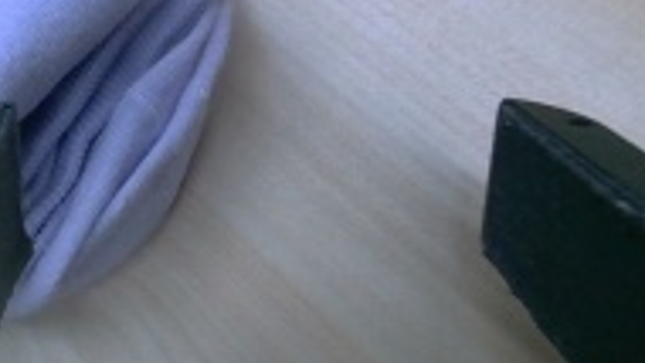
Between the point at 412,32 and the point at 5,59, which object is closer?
the point at 5,59

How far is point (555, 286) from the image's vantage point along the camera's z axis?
0.090 metres

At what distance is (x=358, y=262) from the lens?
0.452ft

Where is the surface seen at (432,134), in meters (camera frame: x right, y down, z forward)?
(0.019, -0.009, 0.138)

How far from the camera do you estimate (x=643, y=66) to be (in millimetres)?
134

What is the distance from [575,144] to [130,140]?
0.224 ft

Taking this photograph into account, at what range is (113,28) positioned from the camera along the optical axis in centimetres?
11.3

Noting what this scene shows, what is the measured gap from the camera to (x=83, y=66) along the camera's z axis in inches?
4.70

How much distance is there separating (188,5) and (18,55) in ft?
0.101

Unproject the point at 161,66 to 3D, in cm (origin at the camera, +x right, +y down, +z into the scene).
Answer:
(-2.7, -1.9, 12.0)

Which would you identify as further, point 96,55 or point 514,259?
point 96,55

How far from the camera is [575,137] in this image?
0.089m

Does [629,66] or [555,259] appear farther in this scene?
[629,66]

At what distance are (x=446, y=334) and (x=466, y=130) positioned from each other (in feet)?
0.116

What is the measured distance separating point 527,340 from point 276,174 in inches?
1.99

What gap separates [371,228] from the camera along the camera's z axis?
0.138m

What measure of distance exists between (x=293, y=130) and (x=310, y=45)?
0.017m

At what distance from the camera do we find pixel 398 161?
13.8 centimetres

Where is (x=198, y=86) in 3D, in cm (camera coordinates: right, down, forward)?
(-2.1, -1.6, 12.4)

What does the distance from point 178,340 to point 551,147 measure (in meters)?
0.082

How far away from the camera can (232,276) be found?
141mm

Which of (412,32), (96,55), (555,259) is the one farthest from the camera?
(412,32)

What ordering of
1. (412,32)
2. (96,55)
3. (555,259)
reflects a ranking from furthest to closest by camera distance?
(412,32) → (96,55) → (555,259)
